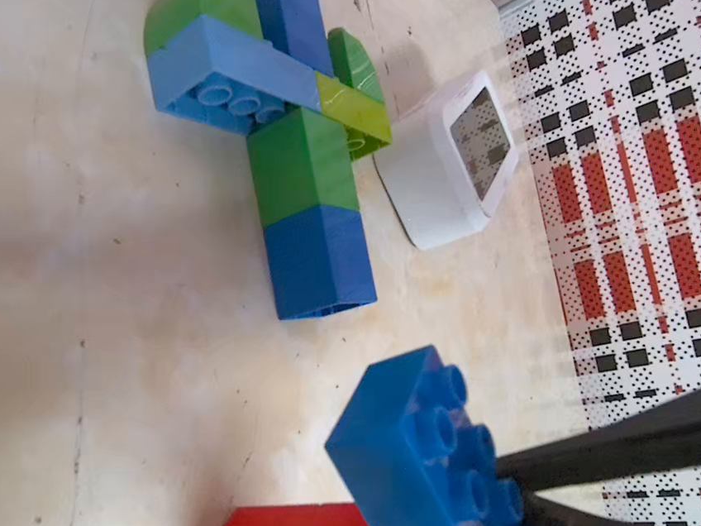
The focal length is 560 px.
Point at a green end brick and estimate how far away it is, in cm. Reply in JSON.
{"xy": [299, 158], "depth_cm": 22.7}
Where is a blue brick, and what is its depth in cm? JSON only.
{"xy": [316, 244], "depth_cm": 22.4}
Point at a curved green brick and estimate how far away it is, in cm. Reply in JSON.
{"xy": [354, 69], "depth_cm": 27.1}
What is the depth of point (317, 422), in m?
0.25
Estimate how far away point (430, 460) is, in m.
0.11
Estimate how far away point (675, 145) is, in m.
0.62
